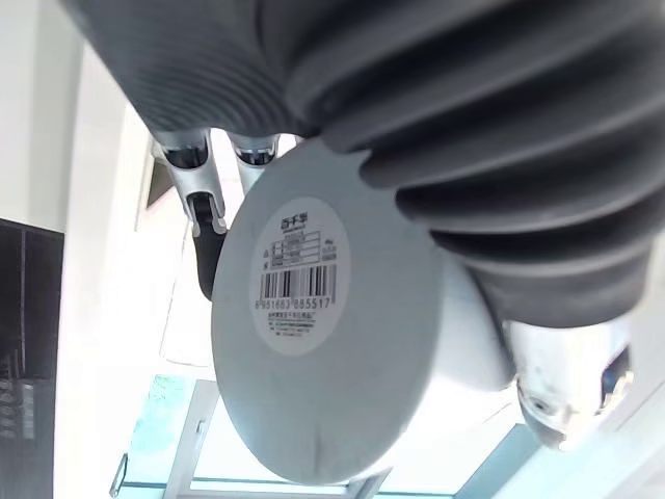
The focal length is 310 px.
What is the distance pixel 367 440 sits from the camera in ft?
0.222

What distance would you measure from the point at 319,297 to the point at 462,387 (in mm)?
38

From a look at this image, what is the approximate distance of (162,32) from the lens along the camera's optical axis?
60 millimetres

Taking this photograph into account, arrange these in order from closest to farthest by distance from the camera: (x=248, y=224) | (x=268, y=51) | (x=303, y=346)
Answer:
(x=268, y=51), (x=303, y=346), (x=248, y=224)

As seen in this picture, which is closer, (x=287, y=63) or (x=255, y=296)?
(x=287, y=63)

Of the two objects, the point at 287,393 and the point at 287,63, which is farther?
the point at 287,393

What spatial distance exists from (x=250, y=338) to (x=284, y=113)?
65 mm

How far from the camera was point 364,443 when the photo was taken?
68 millimetres

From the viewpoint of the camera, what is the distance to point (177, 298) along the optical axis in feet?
3.387

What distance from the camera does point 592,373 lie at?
0.069m

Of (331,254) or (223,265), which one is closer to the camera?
(331,254)

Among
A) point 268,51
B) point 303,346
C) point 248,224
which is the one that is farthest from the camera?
point 248,224

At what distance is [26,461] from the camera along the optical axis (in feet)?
1.633

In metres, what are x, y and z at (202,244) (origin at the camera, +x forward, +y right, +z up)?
(0.136, -0.060, 0.006)

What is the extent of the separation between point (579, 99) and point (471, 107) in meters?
0.015

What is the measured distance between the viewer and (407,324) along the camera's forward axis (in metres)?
0.065

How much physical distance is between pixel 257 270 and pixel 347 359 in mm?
42

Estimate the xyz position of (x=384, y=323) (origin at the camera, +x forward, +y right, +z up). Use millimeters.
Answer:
(68, 9, -14)

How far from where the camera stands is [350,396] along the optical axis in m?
0.071

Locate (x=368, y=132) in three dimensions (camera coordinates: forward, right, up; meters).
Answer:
(0.062, 0.005, 0.024)

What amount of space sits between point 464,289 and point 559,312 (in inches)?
0.70

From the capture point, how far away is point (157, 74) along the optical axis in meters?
0.071

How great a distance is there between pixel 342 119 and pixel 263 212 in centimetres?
4.7
